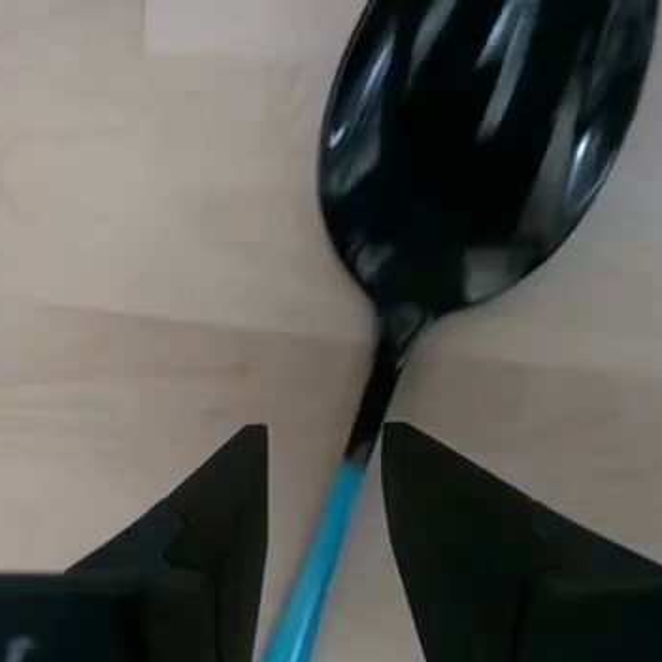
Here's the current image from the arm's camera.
Would panning the wrist camera slightly right bring the spoon located at (489,85) nearer the image centre?
Answer:
Yes
In 'from the camera, the spoon located at (489,85) is on the ___ of the handle located at (300,642)', which option is correct, right or left?
Answer:
Right
Suppose one were moved onto the camera's line of sight to the other, both keeping their distances. Which of the handle located at (300,642) or the spoon located at (489,85) would be blocked?
Answer:
The handle
Suppose a laser rangefinder on the camera measures both. Which reflection returns later, the spoon located at (489,85) or the handle located at (300,642)?
Answer:
The handle
